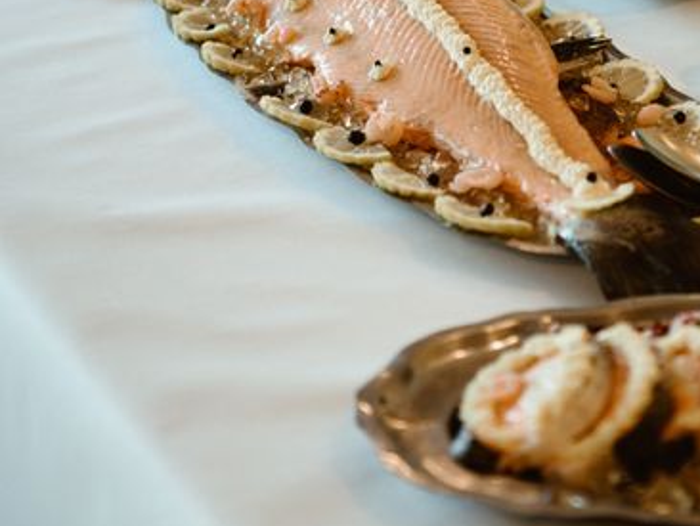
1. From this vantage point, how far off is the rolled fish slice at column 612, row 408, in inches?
About 51.3 in from the camera.
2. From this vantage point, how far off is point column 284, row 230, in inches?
About 62.7 in from the camera.
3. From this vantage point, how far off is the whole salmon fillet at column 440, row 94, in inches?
About 64.1 in from the camera.
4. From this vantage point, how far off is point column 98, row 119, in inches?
About 68.6 in from the camera.
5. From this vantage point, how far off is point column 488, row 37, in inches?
About 65.0 in from the camera.
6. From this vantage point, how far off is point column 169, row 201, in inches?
About 64.1 in from the camera.
